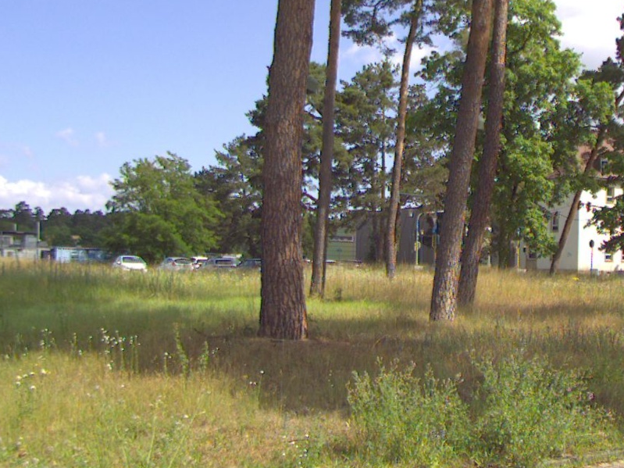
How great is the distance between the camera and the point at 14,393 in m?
6.17

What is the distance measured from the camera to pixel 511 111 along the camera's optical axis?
150ft

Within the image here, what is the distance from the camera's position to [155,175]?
68579 mm

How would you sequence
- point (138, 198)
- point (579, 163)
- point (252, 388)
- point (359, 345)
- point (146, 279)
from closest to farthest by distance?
point (252, 388) < point (359, 345) < point (146, 279) < point (579, 163) < point (138, 198)

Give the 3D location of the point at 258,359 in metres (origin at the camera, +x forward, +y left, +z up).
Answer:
(9.16, 0.62, -1.44)

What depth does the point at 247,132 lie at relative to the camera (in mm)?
49676

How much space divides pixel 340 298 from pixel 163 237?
51.8 metres

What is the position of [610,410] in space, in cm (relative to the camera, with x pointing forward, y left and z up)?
(662, -267, -152)

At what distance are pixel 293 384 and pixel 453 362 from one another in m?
2.20

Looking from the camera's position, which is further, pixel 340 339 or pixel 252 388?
pixel 340 339

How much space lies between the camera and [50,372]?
795 centimetres

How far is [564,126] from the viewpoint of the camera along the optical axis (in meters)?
49.1

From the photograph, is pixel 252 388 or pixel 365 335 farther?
pixel 365 335

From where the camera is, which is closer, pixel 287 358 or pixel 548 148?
pixel 287 358

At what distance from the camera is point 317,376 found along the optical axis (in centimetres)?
797

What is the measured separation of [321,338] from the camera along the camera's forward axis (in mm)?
11181

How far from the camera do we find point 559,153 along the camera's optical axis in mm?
46701

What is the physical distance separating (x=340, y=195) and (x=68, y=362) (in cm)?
6856

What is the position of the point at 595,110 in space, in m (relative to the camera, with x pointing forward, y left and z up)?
(46.78, -17.67, 7.38)

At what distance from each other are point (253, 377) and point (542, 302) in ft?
39.6

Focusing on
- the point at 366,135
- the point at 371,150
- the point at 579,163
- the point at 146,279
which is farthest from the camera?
the point at 366,135

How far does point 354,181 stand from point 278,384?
2848 inches

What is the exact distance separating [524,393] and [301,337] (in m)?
4.99
